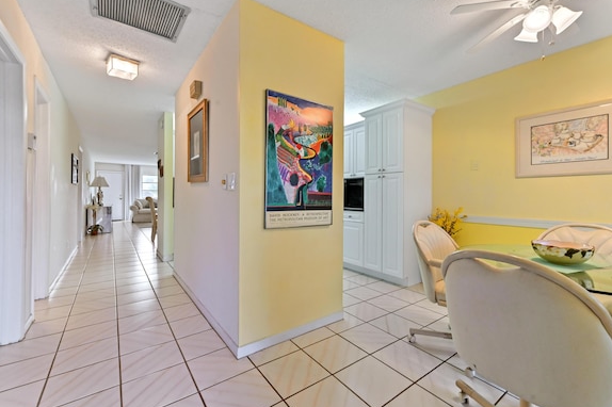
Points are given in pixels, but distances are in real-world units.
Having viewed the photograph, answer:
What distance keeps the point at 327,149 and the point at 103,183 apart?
8333 mm

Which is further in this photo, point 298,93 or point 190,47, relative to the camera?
point 190,47

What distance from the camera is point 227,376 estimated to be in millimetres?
1663

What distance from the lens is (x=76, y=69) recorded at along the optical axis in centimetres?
304

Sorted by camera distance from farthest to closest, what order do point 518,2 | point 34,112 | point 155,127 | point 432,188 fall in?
point 155,127
point 432,188
point 34,112
point 518,2

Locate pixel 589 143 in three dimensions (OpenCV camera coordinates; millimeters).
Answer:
(2568, -545, 2333)

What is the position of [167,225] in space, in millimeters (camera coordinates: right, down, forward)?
(-2234, 356, 4475)

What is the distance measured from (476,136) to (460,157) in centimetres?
29

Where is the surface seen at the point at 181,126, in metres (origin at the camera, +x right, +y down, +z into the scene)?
(-1.50, -0.94, 3.34)

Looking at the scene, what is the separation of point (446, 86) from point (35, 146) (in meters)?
4.39

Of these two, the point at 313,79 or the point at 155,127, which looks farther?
the point at 155,127

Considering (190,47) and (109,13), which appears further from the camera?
(190,47)

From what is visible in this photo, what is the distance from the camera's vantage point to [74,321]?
239 centimetres

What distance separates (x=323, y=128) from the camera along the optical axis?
2259 mm

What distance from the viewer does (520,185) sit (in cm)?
277

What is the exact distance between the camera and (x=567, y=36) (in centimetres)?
225

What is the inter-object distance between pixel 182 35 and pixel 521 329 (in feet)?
9.71

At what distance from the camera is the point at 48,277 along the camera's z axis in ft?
9.78

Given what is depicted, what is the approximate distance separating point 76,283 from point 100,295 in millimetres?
685

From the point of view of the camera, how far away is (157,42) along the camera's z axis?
96.4 inches

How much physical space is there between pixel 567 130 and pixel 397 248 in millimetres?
2024

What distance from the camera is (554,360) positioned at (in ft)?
2.71

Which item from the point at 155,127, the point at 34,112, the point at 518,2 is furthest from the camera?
the point at 155,127
